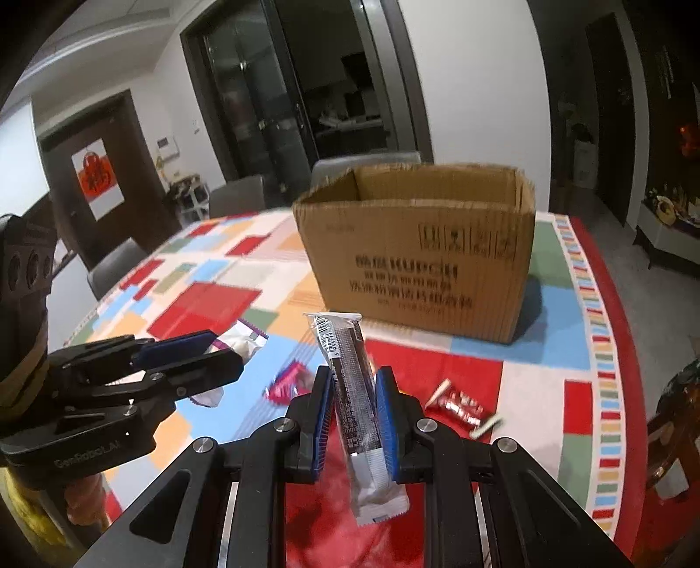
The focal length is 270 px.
Q: What's the depth to point (200, 277)?
A: 56.2 centimeters
Q: So how far away from us is point (355, 479) in this picture?
A: 9.3 centimeters
Q: How far away from the viewer does point (236, 310) sit?
A: 41.8 centimeters
